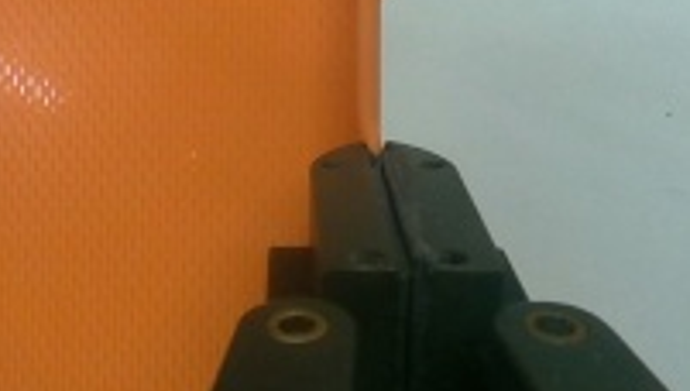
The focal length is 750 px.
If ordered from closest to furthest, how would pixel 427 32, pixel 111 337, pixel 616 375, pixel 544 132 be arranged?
pixel 616 375 < pixel 111 337 < pixel 544 132 < pixel 427 32

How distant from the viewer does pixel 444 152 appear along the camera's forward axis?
26.3 centimetres

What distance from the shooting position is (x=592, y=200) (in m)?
0.25

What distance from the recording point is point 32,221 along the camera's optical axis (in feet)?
0.36

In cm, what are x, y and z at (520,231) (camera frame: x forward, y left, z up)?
(24.4, -5.6, -1.1)

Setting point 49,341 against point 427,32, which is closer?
point 49,341

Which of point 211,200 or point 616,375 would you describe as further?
point 211,200

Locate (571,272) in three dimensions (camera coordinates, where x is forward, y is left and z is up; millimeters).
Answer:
(236, -70, -24)

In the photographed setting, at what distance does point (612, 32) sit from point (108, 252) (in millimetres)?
235

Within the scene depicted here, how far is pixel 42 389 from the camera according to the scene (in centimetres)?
10.4

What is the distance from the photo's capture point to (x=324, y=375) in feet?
0.21

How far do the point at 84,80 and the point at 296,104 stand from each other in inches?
1.33

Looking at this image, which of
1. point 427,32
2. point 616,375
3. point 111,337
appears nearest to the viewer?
point 616,375

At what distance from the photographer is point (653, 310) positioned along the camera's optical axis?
22.8cm

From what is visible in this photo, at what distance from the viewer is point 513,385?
0.07m

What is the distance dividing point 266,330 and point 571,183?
0.20 metres

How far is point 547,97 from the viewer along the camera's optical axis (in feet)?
0.89

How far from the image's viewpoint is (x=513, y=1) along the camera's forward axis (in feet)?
0.98

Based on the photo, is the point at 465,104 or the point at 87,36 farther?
the point at 465,104

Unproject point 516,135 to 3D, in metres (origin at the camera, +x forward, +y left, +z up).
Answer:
(0.264, -0.060, 0.021)

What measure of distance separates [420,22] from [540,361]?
244 millimetres

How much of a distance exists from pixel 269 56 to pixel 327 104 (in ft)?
0.04

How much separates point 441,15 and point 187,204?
0.697 ft
